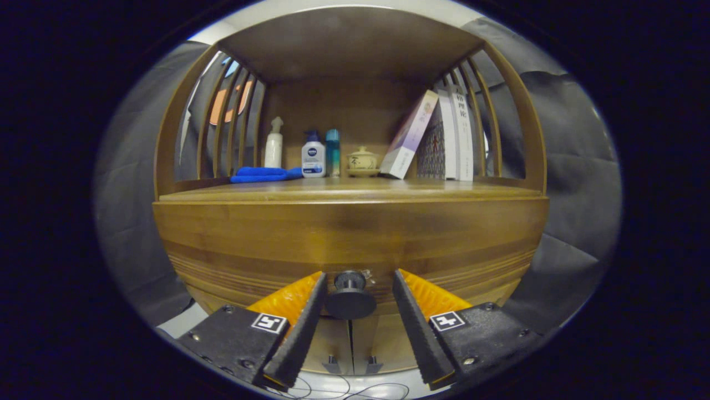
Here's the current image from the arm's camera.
Q1. For my depth test, please say which of the point at (x=291, y=263) and the small lidded ceramic pot at (x=361, y=161) is the farther object. Answer in a sentence.
A1. I think the small lidded ceramic pot at (x=361, y=161).

Q2. For my depth test, please say which of the white pump bottle at (x=273, y=146) and the round black knob at (x=350, y=296) is the farther object. Answer in a sentence.
A2. I think the white pump bottle.

Q3. For my depth test, please say which of the teal bottle at (x=333, y=151) and the blue cloth at (x=263, y=174) is the farther object. Answer in a sentence.
A3. I think the teal bottle.

Q4. For my depth test, please say which of the point at (x=440, y=179) and the point at (x=338, y=161) is the farther object. Answer in a sentence.
A4. I think the point at (x=338, y=161).

Q5. For my depth test, please say which of the point at (x=221, y=161) and the point at (x=281, y=306) is the farther object. Answer in a sentence.
A5. I think the point at (x=221, y=161).

